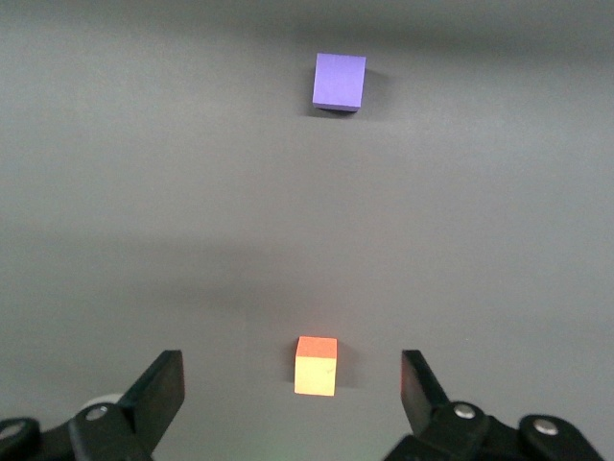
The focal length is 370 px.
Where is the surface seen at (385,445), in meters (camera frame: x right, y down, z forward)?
(0.130, 0.367, 0.635)

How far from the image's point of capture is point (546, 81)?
0.50 m

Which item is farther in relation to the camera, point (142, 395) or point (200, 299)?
point (200, 299)

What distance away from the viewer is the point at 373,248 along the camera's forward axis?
0.56 m

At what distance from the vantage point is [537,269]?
21.77 inches

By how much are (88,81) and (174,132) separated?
0.478 feet

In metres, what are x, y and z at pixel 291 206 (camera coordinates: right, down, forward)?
(-0.028, -0.039, 0.560)

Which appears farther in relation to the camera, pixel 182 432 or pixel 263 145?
pixel 182 432

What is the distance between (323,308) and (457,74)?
39.2 centimetres

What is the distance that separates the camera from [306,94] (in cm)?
52.5

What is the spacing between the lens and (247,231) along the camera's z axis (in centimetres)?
57.4

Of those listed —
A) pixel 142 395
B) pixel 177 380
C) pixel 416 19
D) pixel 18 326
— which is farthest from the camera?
pixel 18 326

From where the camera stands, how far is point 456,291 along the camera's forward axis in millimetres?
569

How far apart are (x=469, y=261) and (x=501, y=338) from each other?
13.8 cm

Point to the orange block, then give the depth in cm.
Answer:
[315, 365], 54.7 cm

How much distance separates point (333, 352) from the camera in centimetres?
55.9

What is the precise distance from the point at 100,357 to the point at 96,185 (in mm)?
299

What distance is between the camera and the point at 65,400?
2.177ft
